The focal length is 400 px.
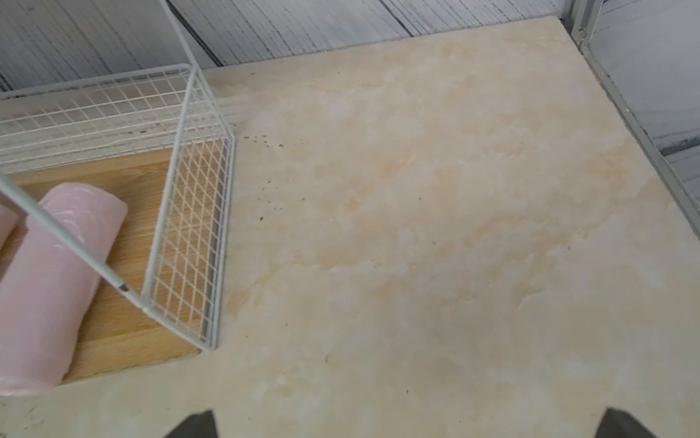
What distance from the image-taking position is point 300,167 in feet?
1.190

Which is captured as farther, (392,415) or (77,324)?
(77,324)

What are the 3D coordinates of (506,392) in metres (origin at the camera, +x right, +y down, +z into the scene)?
(0.100, 0.102, 0.245)

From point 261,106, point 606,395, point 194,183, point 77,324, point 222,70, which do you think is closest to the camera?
point 606,395

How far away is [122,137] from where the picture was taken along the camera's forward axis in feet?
1.359

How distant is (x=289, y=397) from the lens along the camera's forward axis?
10.59 inches

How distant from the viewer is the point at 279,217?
337 millimetres

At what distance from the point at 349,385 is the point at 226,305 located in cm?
10.6

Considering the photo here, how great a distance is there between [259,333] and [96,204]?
5.66 inches

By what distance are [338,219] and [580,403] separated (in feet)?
0.681

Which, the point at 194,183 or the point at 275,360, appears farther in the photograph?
the point at 194,183

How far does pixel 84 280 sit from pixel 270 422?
15.1 cm

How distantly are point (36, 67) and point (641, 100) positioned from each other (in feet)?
2.140

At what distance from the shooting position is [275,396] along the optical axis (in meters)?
0.270

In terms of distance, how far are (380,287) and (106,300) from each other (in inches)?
7.62

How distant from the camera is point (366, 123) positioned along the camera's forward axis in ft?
1.252

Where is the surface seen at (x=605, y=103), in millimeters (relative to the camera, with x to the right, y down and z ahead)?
(247, -103, 345)

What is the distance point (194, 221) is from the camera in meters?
0.337

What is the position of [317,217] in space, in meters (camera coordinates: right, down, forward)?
(-0.024, -0.001, 0.333)

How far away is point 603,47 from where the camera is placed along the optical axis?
0.401m

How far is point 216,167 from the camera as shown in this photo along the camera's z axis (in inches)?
14.45

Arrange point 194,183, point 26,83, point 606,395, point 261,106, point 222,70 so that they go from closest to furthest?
point 606,395, point 194,183, point 261,106, point 222,70, point 26,83

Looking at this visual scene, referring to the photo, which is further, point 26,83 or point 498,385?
point 26,83
